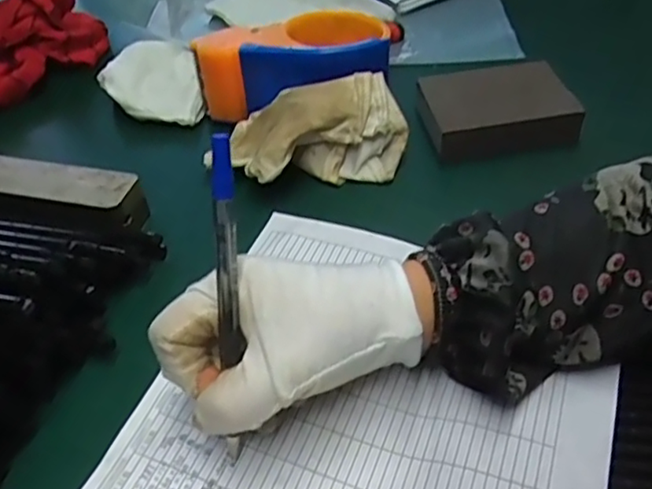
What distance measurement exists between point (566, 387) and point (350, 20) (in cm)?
32.1

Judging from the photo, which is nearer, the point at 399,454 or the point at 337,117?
the point at 399,454

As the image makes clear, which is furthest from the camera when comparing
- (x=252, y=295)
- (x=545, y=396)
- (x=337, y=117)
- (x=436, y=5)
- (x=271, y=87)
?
(x=436, y=5)

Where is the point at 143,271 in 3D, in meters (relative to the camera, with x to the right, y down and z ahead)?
(-0.105, 0.016, 0.360)

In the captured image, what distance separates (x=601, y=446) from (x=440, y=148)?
216 mm

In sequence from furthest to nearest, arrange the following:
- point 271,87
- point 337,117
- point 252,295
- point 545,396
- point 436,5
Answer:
point 436,5 > point 271,87 > point 337,117 > point 545,396 > point 252,295

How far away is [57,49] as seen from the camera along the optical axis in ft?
1.704

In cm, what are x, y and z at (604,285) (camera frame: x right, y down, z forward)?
(11.8, 1.8, 26.1)

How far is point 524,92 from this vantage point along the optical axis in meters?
0.407

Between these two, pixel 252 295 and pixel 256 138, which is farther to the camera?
pixel 256 138

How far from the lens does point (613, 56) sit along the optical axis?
63.7 cm

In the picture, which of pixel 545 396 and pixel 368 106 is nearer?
pixel 545 396

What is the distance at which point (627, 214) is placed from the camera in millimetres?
267

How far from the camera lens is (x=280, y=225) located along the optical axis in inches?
14.98

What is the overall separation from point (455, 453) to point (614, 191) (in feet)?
0.446

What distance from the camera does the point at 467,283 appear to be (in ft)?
0.838

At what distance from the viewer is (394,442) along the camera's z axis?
27.4 centimetres

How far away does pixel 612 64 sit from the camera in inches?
25.43

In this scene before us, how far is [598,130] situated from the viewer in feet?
2.339

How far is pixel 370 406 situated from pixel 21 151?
0.454 m

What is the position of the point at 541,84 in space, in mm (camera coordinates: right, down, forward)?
(146, -108, 416)

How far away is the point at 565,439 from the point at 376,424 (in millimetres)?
82

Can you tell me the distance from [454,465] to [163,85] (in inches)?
14.29
